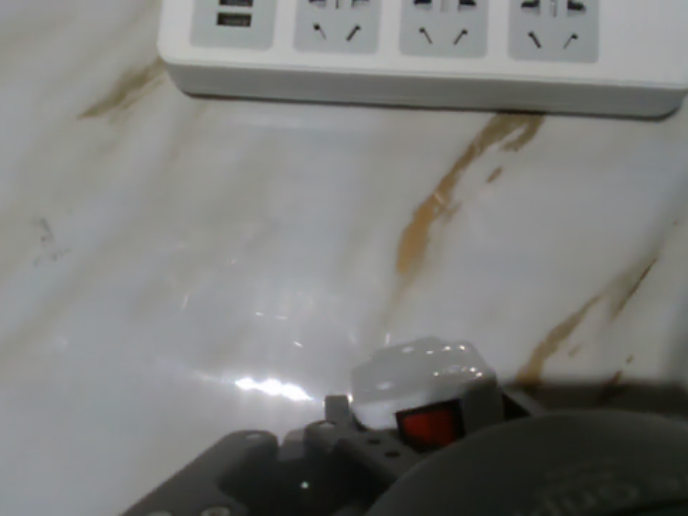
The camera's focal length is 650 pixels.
Depth to the spot at (33, 208), please. Round it. Use a full sentence. The spot at (33, 208) lies at roughly 28 cm from the camera.
How far back from the lens is the socket seen at (433, 52)? Round it. Use a full sentence. The depth at the socket seen at (433, 52) is 26 cm.
Give the depth of the spot at (152, 237) relative to the camera. Round it. Use a full sentence. The camera's distance to the spot at (152, 237) comes out to 28 cm.
Find out if the spot at (202, 238) is farther than 20 cm from the camera
Return a boolean. True
What's the camera depth reading for the spot at (645, 366)? Round it. Use a full sentence. The camera is separated from the spot at (645, 366) by 26 cm.
Please report the distance between the lens and the spot at (237, 265). Round it. Use a full sentence. The spot at (237, 265) lies at roughly 27 cm from the camera.
Tell me how far it is between the spot at (409, 198) and the socket seen at (433, 52). Round it. Use a full sentence. The distance of the spot at (409, 198) from the socket seen at (433, 52) is about 6 cm.
